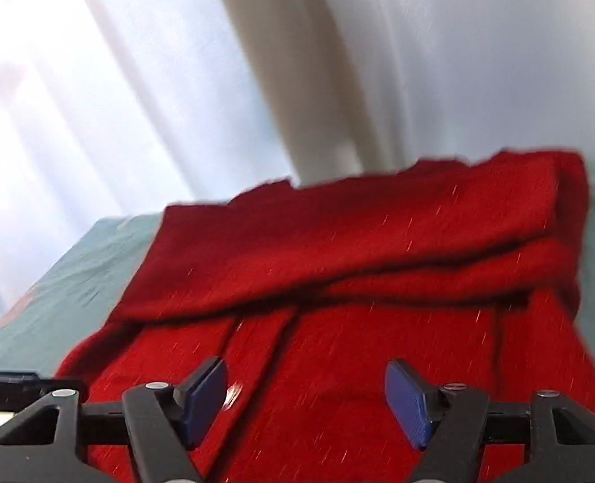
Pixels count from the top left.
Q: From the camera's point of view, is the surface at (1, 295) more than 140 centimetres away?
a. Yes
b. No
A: b
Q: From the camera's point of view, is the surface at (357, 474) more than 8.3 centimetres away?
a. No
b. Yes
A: b
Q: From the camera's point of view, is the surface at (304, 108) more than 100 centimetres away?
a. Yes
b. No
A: b
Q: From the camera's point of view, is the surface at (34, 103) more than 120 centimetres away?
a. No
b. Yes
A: a
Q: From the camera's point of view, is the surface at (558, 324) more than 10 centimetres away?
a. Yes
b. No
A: a
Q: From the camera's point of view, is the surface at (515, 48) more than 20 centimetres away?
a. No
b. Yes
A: b
